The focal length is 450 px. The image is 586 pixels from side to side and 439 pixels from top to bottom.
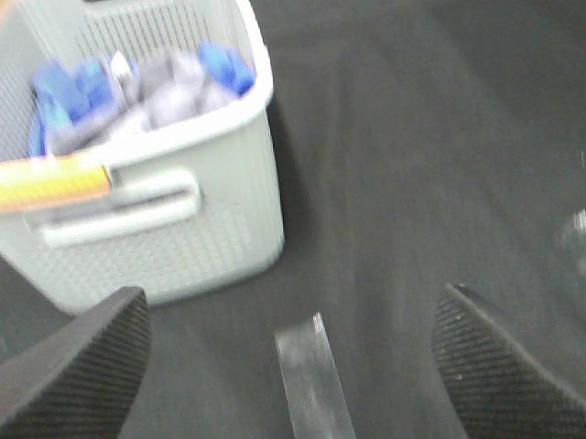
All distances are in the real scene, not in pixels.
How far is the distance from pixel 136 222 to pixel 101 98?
0.869 feet

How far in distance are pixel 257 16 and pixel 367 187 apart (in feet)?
1.426

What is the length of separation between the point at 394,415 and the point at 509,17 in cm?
62.4

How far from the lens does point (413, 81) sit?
62.0 cm

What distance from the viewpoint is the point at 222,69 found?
0.524 meters

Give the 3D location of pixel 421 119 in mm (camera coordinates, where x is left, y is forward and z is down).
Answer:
(-163, 568, -101)

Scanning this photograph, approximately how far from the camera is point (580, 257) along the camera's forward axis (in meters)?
0.422

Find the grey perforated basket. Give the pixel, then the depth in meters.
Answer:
(184, 230), 0.358 meters

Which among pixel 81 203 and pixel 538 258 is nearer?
pixel 81 203

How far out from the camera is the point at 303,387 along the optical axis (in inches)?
14.60

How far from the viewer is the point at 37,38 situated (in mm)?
545

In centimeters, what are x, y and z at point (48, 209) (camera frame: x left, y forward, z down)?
(16.6, 31.1, 0.7)

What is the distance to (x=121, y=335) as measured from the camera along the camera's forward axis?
0.333 ft

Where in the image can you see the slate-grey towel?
[169, 87]

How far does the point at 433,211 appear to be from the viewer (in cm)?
47.3

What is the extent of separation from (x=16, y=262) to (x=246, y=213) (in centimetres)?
18.3

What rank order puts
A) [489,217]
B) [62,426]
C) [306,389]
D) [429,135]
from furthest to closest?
[429,135] → [489,217] → [306,389] → [62,426]

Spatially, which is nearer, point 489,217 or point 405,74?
point 489,217

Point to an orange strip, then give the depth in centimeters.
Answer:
[55, 178], 28.0 centimeters

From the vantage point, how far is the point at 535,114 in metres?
0.553
